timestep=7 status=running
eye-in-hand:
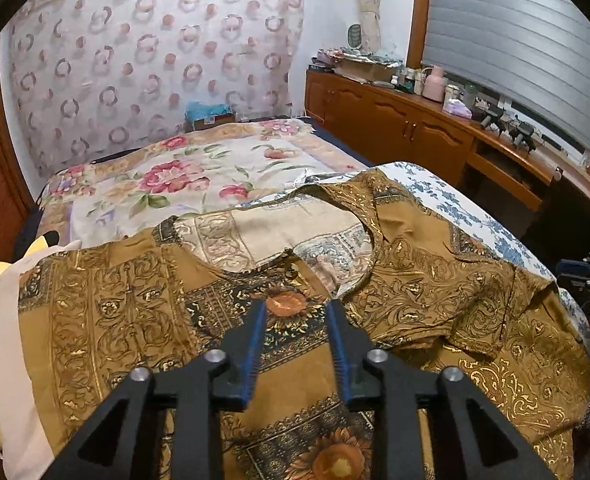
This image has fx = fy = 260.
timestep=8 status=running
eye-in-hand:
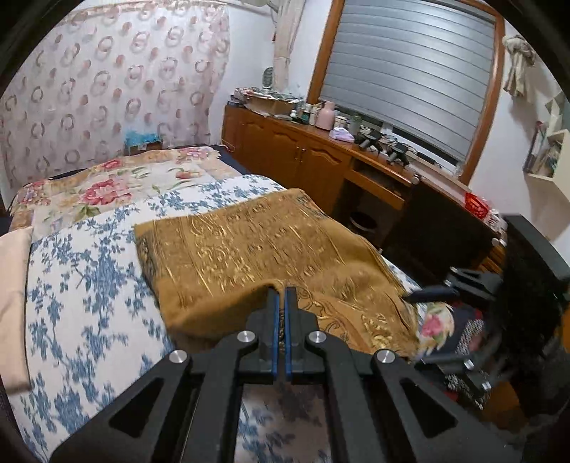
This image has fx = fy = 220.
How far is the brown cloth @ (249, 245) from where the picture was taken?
12.1 inches
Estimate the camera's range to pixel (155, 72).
48.5 inches
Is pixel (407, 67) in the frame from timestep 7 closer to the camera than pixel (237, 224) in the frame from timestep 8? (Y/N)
N
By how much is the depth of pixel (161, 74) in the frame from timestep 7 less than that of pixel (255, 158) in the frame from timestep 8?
21.0 inches
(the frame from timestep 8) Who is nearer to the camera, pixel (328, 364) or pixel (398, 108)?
pixel (328, 364)
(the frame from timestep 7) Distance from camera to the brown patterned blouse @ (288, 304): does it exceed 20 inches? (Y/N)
N
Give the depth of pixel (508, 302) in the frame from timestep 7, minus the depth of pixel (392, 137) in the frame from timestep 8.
-47.4 inches
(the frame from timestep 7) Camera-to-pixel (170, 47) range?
48.4 inches
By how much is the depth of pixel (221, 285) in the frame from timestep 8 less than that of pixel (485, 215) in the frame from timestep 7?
3.4 inches
